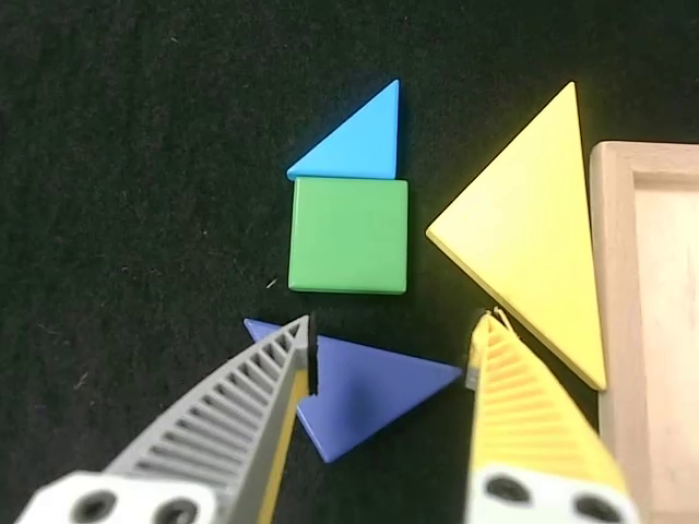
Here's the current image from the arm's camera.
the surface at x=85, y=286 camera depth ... 163 millimeters
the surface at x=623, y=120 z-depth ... 169 millimeters
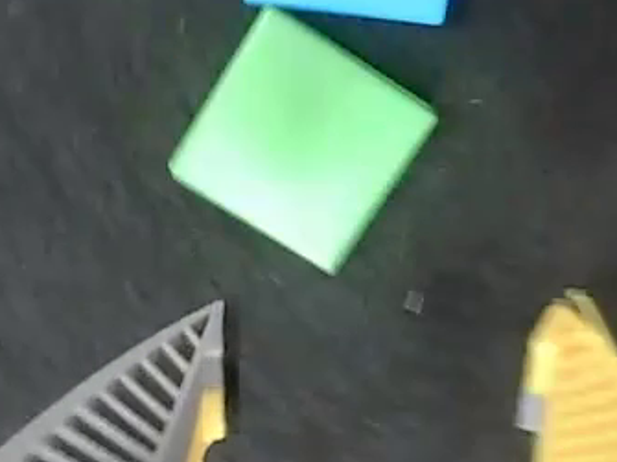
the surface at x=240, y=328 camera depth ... 172 millimeters
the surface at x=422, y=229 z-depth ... 162 millimeters
